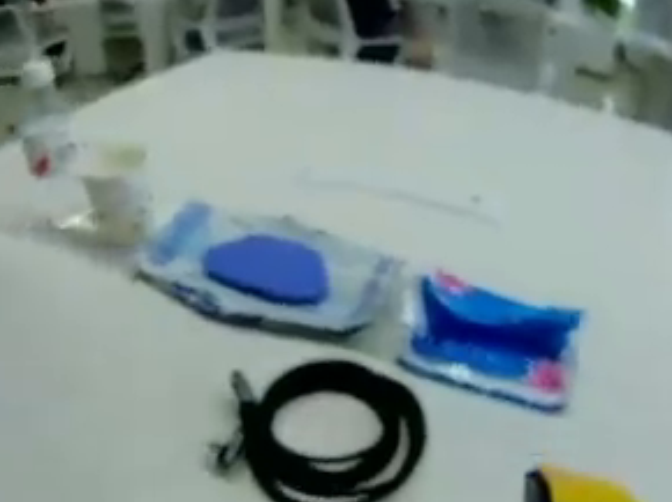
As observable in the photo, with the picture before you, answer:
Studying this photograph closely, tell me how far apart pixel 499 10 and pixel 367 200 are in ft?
6.320

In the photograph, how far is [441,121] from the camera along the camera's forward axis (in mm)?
763

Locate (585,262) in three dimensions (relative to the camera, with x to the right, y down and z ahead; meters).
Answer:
(0.259, 0.011, 0.461)

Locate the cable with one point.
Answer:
[332,433]

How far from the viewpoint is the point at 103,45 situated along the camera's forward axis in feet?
11.374

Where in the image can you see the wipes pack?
(267, 269)

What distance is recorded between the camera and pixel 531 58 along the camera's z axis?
1979 millimetres

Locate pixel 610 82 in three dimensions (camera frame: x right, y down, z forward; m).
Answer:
(2.456, -1.423, 3.622)

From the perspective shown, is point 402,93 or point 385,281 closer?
point 385,281

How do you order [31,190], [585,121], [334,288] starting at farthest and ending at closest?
[585,121], [31,190], [334,288]

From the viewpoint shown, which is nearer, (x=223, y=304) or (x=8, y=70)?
(x=223, y=304)

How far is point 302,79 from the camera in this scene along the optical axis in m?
0.933

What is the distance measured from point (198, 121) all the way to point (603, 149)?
2.214ft

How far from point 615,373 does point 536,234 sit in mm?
193

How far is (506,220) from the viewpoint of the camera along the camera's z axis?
20.37 inches

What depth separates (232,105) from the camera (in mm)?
795

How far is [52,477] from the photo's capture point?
235 mm

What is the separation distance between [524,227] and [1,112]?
11.267 feet

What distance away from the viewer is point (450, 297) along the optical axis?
0.367 meters
